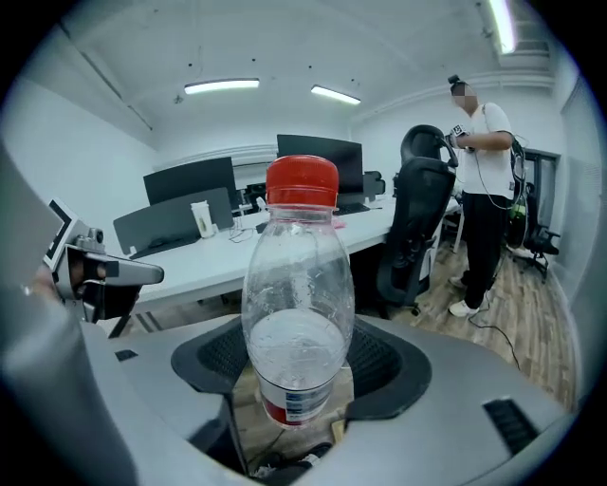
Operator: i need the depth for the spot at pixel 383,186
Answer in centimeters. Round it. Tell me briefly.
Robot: Along the camera's viewing axis, the spot at pixel 383,186 is 210 cm out.
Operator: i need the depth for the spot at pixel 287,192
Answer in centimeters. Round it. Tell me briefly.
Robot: Along the camera's viewing axis, the spot at pixel 287,192 is 6 cm out.
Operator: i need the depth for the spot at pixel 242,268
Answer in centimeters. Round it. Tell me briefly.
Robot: Along the camera's viewing axis, the spot at pixel 242,268 is 34 cm out.
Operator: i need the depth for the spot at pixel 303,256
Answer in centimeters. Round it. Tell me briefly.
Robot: Along the camera's viewing axis, the spot at pixel 303,256 is 6 cm out.
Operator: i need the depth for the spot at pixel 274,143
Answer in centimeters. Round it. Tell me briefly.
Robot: Along the camera's viewing axis, the spot at pixel 274,143 is 281 cm out.
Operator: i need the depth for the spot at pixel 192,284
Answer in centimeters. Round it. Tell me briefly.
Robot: Along the camera's viewing axis, the spot at pixel 192,284 is 29 cm out.
